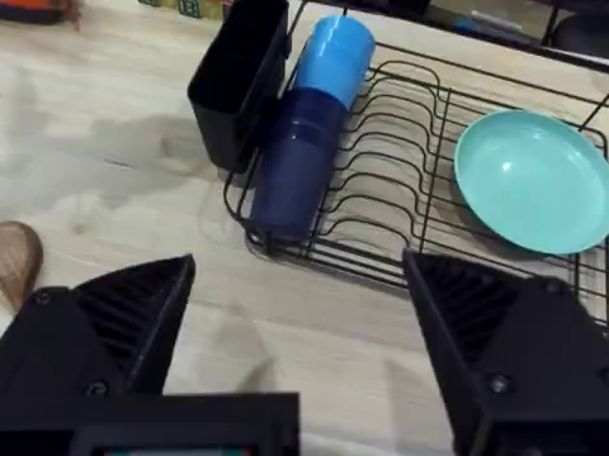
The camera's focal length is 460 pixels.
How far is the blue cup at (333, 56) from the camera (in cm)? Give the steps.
Actual size ≈ 7.0 cm
Edges: (305, 45), (366, 70)
Size in the image = sqrt((366 - 305)^2 + (70 - 45)^2) = 66 px
Distance from the camera = focal length * actual size / size in the image = 460 * 7.0 / 66 = 48.8 cm
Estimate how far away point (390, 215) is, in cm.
50.0
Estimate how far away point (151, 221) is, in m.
0.482
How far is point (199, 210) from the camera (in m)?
0.490
